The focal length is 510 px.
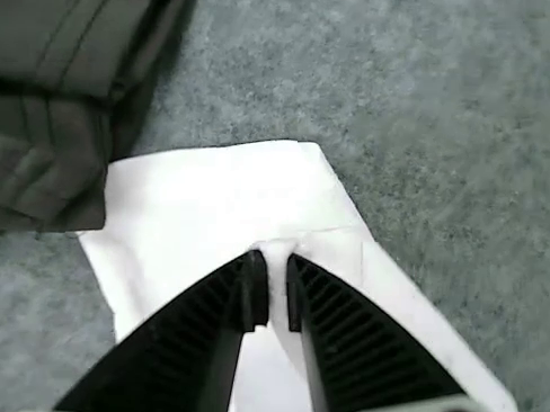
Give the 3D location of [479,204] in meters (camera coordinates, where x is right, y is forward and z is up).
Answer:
(0.077, 0.191, 0.001)

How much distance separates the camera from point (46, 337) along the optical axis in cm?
19.3

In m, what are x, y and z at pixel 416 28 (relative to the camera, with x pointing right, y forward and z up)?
(0.052, 0.184, 0.065)

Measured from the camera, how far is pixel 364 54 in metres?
0.185

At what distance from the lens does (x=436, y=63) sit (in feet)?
0.610

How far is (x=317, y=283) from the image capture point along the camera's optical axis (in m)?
0.120

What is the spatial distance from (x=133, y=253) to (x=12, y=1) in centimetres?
8.6

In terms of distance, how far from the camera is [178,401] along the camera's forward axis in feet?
0.273

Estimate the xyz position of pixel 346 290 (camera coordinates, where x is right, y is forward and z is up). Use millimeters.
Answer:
(16, 114, -19)

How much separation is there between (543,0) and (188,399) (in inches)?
7.38

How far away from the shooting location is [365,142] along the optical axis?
18.7 cm

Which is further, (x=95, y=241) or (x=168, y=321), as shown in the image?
(x=95, y=241)

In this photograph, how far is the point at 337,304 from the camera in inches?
4.36

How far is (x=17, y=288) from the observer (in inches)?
7.44

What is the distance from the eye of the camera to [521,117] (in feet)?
0.621

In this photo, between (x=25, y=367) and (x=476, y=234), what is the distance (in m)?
0.174

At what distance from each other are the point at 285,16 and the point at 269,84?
0.082ft

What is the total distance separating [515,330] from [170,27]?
0.172 m

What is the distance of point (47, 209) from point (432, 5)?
149 millimetres

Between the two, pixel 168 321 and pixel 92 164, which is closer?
pixel 168 321
